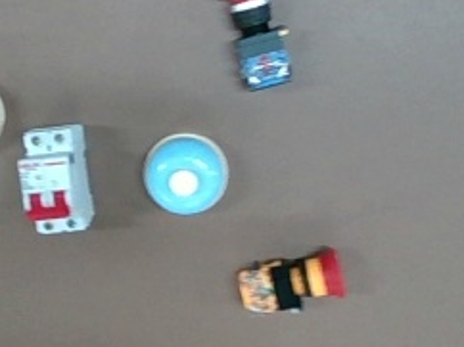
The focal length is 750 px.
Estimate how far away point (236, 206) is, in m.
0.59
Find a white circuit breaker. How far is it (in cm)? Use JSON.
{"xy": [54, 179], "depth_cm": 52.7}
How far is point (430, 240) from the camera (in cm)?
58.0
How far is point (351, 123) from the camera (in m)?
0.57
